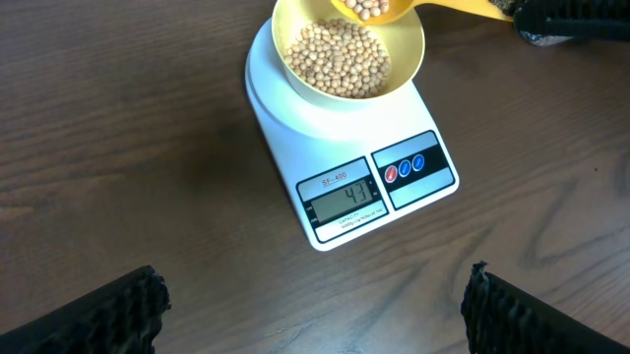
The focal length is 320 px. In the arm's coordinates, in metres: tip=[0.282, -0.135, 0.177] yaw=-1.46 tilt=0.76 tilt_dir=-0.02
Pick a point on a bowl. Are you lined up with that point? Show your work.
Bowl: at (404, 33)
Going straight down, the gripper lands at: (288, 279)
Offset right in the picture ≈ 0.086 m
Offset up in the picture ≈ 0.199 m
Picture right, in the arm's axes = (cos(yaw), sin(yaw)) = (cos(-1.46), sin(-1.46)) = (0.111, -0.994)
Picture up, in the arm's axes = (-sin(yaw), cos(yaw)) = (0.994, 0.111)
Move = offset right * picture right + offset up * picture up = 0.086 * (0.111, -0.994) + 0.199 * (0.994, 0.111) = (0.207, -0.063) m
Goal = tip + move = (0.282, -0.135) + (0.207, -0.063) = (0.489, -0.198) m
Length of the move = sqrt(0.207^2 + (-0.063)^2) = 0.216 m
Lined up (within 0.02 m)? 0.216 >= 0.02, so no
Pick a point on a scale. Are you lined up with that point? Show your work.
Scale: at (364, 161)
Going straight down, the gripper lands at: (288, 279)
Offset right in the picture ≈ 0.062 m
Offset up in the picture ≈ 0.101 m
Picture right, in the arm's axes = (cos(yaw), sin(yaw)) = (cos(-1.46), sin(-1.46)) = (0.111, -0.994)
Picture up, in the arm's axes = (-sin(yaw), cos(yaw)) = (0.994, 0.111)
Move = offset right * picture right + offset up * picture up = 0.062 * (0.111, -0.994) + 0.101 * (0.994, 0.111) = (0.107, -0.050) m
Goal = tip + move = (0.282, -0.135) + (0.107, -0.050) = (0.389, -0.185) m
Length of the move = sqrt(0.107^2 + (-0.050)^2) = 0.118 m
Lined up (within 0.02 m)? 0.118 >= 0.02, so no
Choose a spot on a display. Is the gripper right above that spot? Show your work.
Display: at (352, 196)
Going straight down, the gripper lands at: (288, 279)
Offset right in the picture ≈ 0.052 m
Offset up in the picture ≈ 0.071 m
Picture right, in the arm's axes = (cos(yaw), sin(yaw)) = (cos(-1.46), sin(-1.46)) = (0.111, -0.994)
Picture up, in the arm's axes = (-sin(yaw), cos(yaw)) = (0.994, 0.111)
Move = offset right * picture right + offset up * picture up = 0.052 * (0.111, -0.994) + 0.071 * (0.994, 0.111) = (0.076, -0.044) m
Goal = tip + move = (0.282, -0.135) + (0.076, -0.044) = (0.358, -0.179) m
Length of the move = sqrt(0.076^2 + (-0.044)^2) = 0.088 m
Lined up (within 0.02 m)? 0.088 >= 0.02, so no
